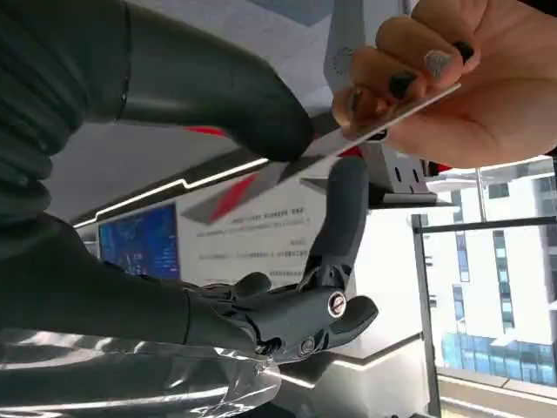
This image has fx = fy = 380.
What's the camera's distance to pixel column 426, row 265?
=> 388.9 centimeters.
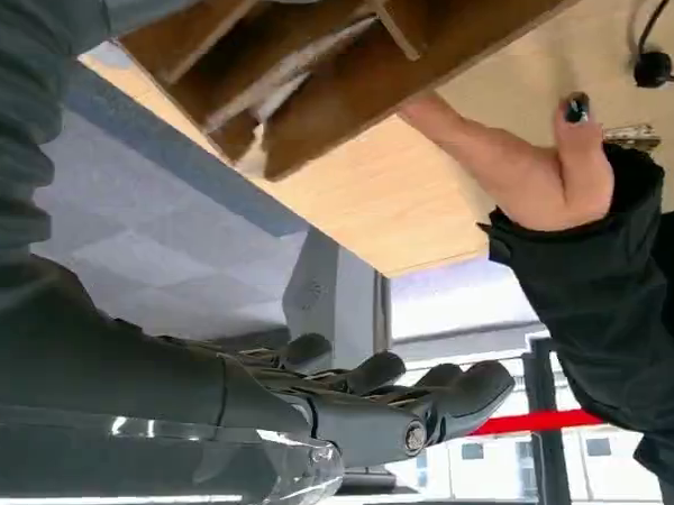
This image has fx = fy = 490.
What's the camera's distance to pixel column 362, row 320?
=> 144.9 centimeters.
